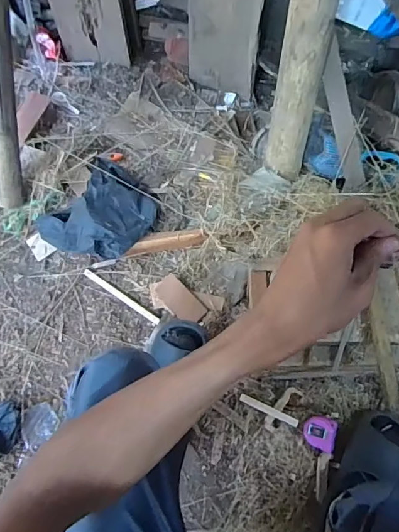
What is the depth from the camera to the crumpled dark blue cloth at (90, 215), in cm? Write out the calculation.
Edge pixels: (131, 173), (58, 250)
Physical span across the view ≈ 23.3 cm
Span in the image = √((131 − 58)² + (250 − 173)²) = 106 px
Focal length ≈ 420 px
Depth = focal length × physical span ÷ span in the image = 420 × 23.3 ÷ 106 = 92.3 cm
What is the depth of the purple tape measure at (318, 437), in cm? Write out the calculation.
Edge pixels: (322, 416), (322, 453)
Physical span across the view ≈ 6.9 cm
Span in the image = 453 − 416 = 37 px
Depth = focal length × physical span ÷ span in the image = 420 × 6.9 ÷ 37 = 78.3 cm
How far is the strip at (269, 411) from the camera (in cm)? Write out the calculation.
Edge pixels: (239, 396), (298, 425)
Physical span across the view ≈ 12.6 cm
Span in the image = √((298 − 239)² + (425 − 396)²) = 66 px
Depth = focal length × physical span ÷ span in the image = 420 × 12.6 ÷ 66 = 80.2 cm
